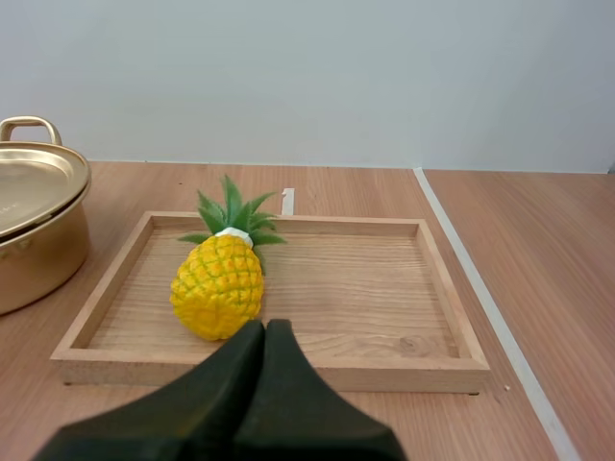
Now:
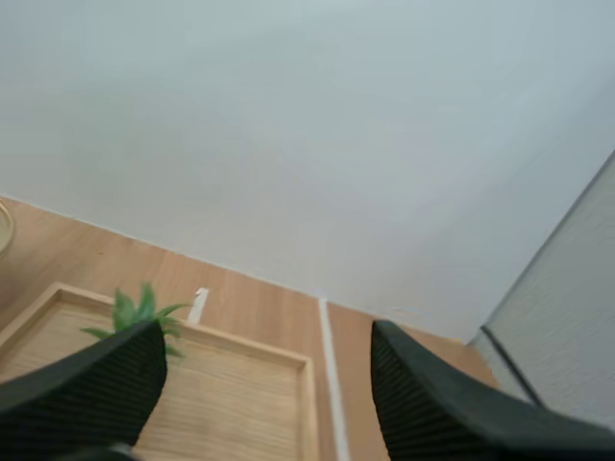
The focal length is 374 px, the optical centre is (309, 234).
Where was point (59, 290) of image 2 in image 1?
[151, 217]
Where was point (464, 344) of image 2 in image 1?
[604, 173]
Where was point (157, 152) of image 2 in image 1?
[193, 59]
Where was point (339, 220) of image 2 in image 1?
[412, 66]
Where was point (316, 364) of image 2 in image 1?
[430, 225]
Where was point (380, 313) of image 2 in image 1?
[487, 165]
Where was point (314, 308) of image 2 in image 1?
[410, 178]
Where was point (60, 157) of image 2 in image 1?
[109, 101]
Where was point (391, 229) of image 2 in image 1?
[478, 55]
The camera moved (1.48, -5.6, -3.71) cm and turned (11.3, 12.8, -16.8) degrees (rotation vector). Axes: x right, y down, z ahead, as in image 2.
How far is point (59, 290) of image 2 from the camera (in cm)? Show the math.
In image 1: (151, 217)
Lens distortion: small
With the camera's turn undone = (151, 217) rotated by (-11.3, -12.8, 16.8) degrees = (44, 229)
Parallax in y = 229 − 290 = -61 px
Pixels from centre = 229 − 234 = -5 px
Depth = (focal length × move down − pixels from centre × move ahead) ÷ parallax = (374 × (-5.6) − (-5) × (-3.71)) ÷ (-61) = (-2094.4 − 18.55) ÷ (-61) = -2112.95 ÷ (-61) = 34.6 cm
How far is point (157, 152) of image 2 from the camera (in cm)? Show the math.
In image 1: (193, 59)
Lens distortion: small
With the camera's turn undone = (193, 59) rotated by (-11.3, -12.8, 16.8) degrees = (155, 94)
Parallax in y = 94 − 152 = -58 px
Pixels from centre = 94 − 234 = -140 px
Depth = (focal length × move down − pixels from centre × move ahead) ÷ parallax = (374 × (-5.6) − (-140) × (-3.71)) ÷ (-58) = (-2094.4 − 519.4) ÷ (-58) = -2613.8 ÷ (-58) = 45.1 cm
